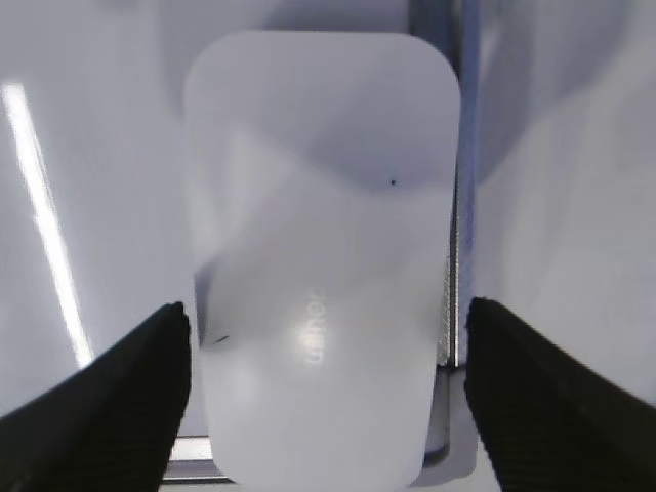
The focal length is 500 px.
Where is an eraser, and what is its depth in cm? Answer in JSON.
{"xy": [323, 235], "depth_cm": 11.7}
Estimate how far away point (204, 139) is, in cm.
11.3
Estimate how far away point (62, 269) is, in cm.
16.5
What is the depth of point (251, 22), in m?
0.14
